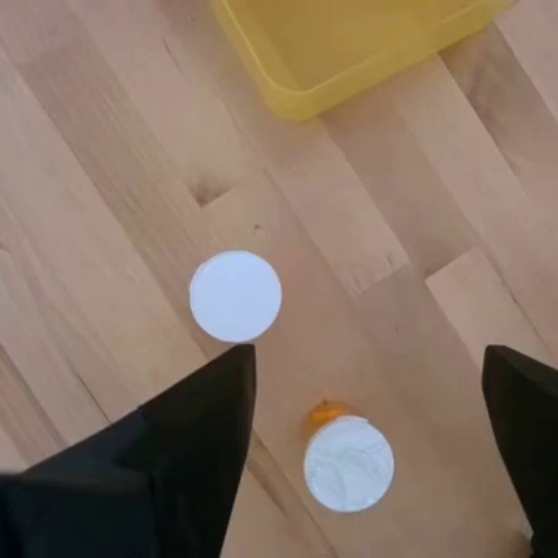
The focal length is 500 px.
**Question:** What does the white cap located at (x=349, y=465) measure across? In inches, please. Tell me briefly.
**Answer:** The estimated width of the white cap located at (x=349, y=465) is 1.7 inches.

